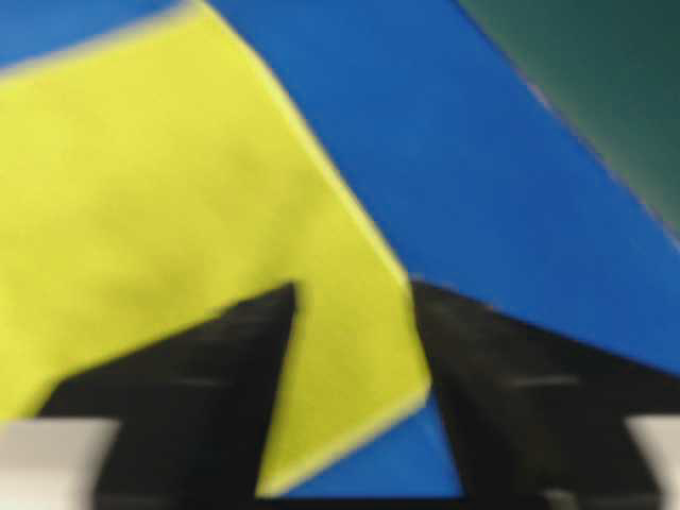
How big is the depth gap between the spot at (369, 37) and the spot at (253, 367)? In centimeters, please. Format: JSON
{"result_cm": 31.4}

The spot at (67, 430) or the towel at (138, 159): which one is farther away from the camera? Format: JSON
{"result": "towel at (138, 159)"}

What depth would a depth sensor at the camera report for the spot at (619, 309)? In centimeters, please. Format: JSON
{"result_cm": 33.7}

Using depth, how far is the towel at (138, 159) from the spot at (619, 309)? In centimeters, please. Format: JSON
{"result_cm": 26.4}

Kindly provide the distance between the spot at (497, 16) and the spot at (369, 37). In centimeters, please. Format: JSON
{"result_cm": 8.4}

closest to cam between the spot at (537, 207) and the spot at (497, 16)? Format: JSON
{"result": "spot at (537, 207)"}

